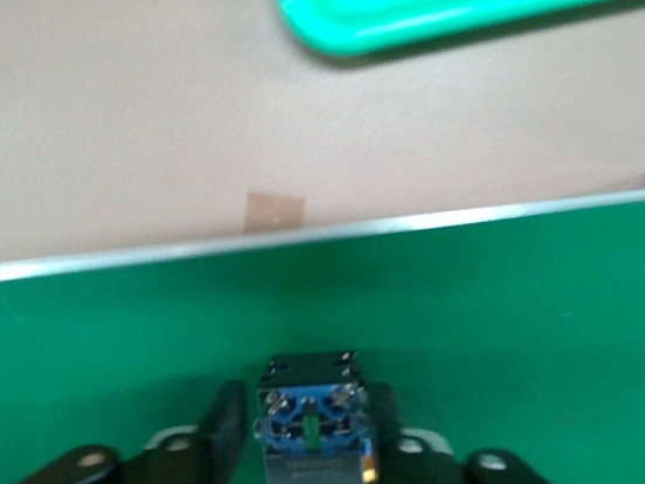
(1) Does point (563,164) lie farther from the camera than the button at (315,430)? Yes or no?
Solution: yes
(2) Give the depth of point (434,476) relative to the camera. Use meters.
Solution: 0.105 meters
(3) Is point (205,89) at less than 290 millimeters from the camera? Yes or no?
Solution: yes
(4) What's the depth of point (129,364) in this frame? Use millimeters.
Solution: 170 millimeters
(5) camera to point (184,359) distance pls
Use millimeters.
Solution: 169 millimeters
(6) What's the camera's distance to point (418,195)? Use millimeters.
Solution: 227 millimeters
